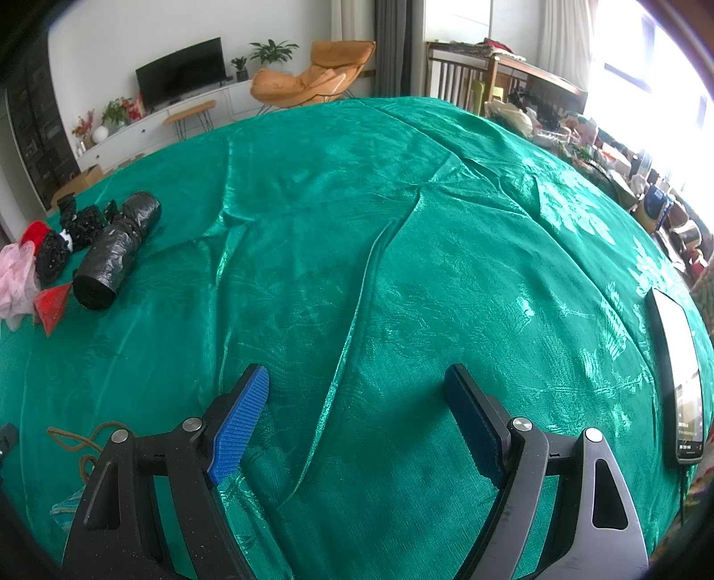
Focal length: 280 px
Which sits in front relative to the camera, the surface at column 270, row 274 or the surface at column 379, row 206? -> the surface at column 270, row 274
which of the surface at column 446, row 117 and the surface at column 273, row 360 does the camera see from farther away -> the surface at column 446, row 117
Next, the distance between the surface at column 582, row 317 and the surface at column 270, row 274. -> 187 mm
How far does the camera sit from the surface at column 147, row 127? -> 1623 mm
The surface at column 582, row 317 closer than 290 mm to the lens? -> yes
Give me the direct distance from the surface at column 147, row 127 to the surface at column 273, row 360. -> 2849 mm
